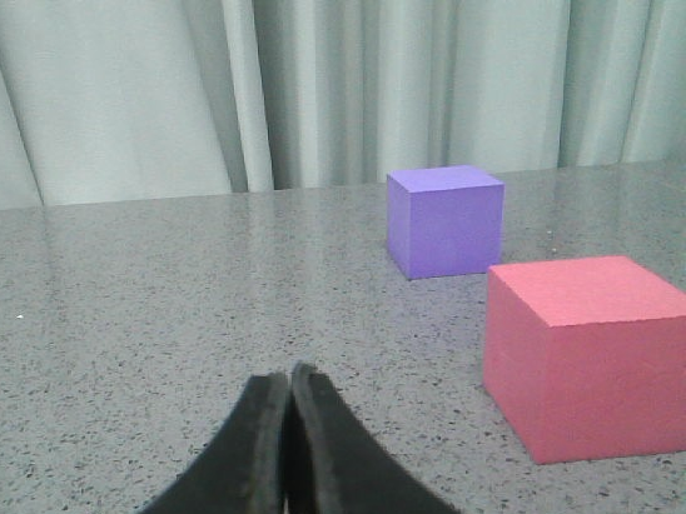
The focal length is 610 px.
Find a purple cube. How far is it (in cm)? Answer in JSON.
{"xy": [445, 209], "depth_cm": 38.8}
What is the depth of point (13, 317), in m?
0.389
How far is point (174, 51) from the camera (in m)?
0.599
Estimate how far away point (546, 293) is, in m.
0.237
